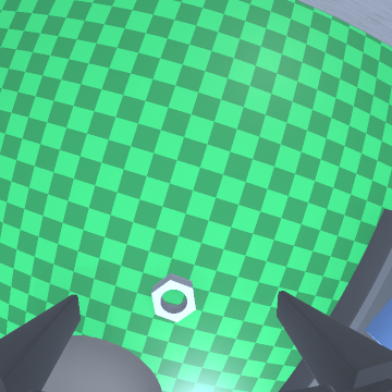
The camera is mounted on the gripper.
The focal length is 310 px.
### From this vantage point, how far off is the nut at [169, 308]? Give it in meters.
0.14 meters

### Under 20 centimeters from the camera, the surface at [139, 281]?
yes

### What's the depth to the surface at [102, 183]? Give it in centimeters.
14 centimeters

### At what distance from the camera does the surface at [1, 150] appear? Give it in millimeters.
140 millimeters

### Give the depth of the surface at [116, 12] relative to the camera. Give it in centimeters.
14 centimeters

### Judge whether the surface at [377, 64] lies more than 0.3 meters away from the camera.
no

